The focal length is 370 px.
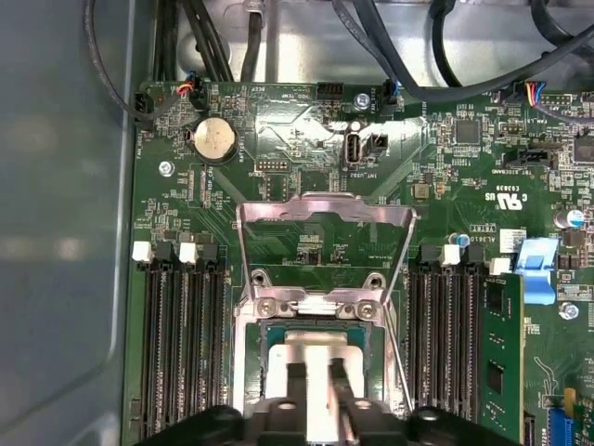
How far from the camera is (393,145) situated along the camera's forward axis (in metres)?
0.179

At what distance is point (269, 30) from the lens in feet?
0.648

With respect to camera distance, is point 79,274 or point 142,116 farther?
point 142,116

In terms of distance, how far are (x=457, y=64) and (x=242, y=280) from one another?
0.519 feet

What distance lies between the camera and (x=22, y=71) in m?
0.111

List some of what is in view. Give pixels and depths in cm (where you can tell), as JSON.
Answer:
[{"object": "cpu cover", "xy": [324, 210]}, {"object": "mobo", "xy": [306, 131], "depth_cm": 17.9}]

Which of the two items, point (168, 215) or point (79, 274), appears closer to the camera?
point (79, 274)

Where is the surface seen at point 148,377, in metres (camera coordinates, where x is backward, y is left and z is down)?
(-0.172, 0.069, 0.071)

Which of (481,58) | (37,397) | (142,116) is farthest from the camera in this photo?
(481,58)

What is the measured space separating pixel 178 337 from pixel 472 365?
0.451 ft

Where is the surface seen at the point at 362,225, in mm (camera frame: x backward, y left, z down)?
(-176, -32, -1)

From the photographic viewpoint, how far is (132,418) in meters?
0.171

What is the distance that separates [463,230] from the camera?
17.6cm

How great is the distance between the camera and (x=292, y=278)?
0.176 metres

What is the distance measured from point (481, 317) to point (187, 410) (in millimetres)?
143

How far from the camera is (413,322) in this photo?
172 millimetres

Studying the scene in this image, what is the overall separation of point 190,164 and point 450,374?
15.8 cm

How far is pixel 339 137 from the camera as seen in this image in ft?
0.588
